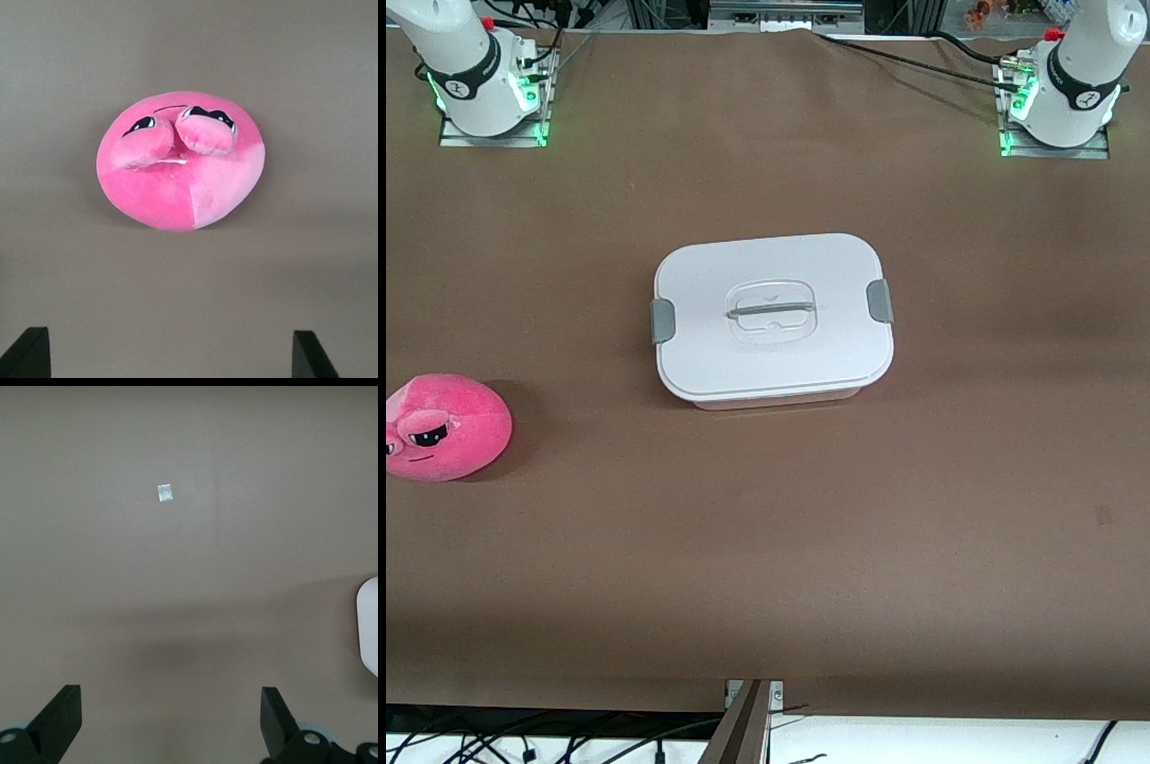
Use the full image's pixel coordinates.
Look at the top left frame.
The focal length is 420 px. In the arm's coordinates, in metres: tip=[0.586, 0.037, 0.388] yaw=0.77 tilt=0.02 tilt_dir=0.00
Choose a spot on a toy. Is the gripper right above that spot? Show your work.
Toy: at (181, 162)
Where the gripper would land: (186, 215)
Error right in the image ~ -0.004 m
Error up in the image ~ 0.056 m
Image right, in the arm's axes = (cos(yaw), sin(yaw)) = (cos(0.77), sin(0.77)) = (0.718, 0.696)
Image up, in the arm's axes = (-sin(yaw), cos(yaw)) = (-0.696, 0.718)
Move = error right * image right + error up * image up = -0.004 * (0.718, 0.696) + 0.056 * (-0.696, 0.718) = (-0.042, 0.037) m
New position = tip + move = (0.586, 0.037) + (-0.042, 0.037) = (0.544, 0.074) m
Distance to move = sqrt((-0.042)**2 + 0.037**2) = 0.056 m
Lined up (within 0.02 m)? 0.056 >= 0.02, so no
